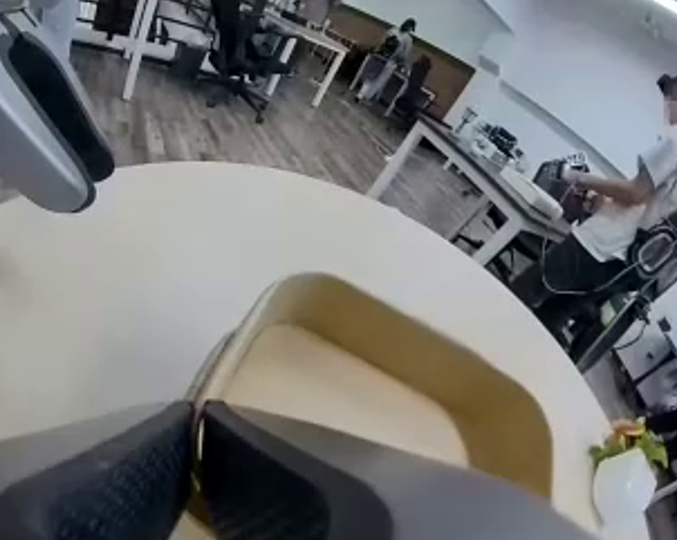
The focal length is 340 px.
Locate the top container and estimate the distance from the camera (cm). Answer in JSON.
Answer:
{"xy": [400, 384], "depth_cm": 19.4}

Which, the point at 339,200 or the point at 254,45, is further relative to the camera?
the point at 254,45

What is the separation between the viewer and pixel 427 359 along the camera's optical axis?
0.625ft

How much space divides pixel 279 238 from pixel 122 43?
3132mm

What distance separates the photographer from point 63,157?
10.5cm

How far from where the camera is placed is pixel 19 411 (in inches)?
4.66

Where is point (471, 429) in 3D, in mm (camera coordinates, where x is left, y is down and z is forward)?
(-81, 91, 199)

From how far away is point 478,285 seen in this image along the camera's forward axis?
1.959 feet

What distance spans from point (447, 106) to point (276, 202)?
5579 millimetres

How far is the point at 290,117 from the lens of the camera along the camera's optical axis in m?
3.009

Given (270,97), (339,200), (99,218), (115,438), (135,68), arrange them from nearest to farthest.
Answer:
(115,438)
(99,218)
(339,200)
(135,68)
(270,97)

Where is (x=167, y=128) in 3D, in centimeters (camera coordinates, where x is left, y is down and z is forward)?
(98.8, -86.8, 174.2)

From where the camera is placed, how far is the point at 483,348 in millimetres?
459

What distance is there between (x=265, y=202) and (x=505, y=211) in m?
1.382

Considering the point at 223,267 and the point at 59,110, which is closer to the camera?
the point at 59,110

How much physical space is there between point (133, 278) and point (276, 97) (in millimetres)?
3578

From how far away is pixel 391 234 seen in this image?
53.2 cm

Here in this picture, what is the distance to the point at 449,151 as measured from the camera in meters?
1.684
